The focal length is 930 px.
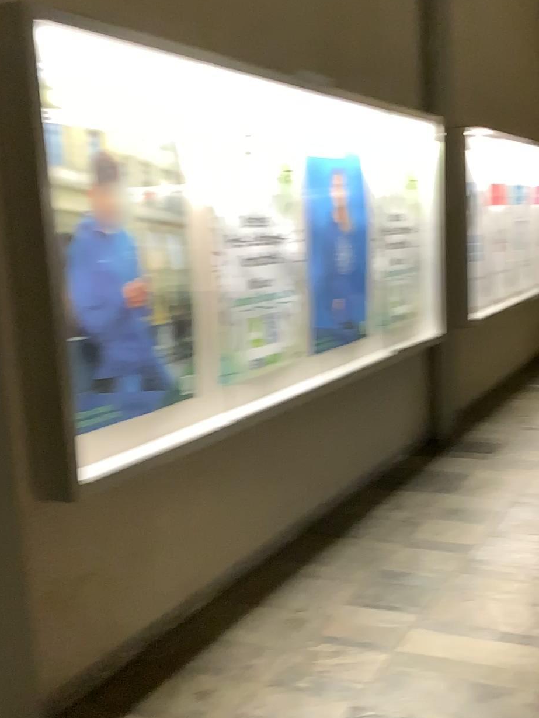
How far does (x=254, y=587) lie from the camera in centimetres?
406

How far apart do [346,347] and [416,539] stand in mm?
1101

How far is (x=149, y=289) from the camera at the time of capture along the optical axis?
11.1 ft

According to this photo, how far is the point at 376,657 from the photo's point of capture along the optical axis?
332 cm

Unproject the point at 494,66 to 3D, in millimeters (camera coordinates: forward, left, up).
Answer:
(2410, -588, 762)

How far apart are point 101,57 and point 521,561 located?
275 centimetres

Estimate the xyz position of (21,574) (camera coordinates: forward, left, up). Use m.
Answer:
(2.74, 0.72, -0.63)

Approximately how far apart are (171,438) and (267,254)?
106cm

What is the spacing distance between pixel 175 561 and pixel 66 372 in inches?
40.9

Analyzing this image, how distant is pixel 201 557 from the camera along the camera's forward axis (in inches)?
150

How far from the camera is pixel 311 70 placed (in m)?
4.53

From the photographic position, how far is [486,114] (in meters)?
2.38

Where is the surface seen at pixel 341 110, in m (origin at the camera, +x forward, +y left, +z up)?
(4.73, -0.37, 1.26)

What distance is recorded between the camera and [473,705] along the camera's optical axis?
2946 millimetres

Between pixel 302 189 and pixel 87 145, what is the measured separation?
159 cm

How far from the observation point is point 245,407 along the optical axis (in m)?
4.00

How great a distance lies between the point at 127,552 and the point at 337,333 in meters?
1.96

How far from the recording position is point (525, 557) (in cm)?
419
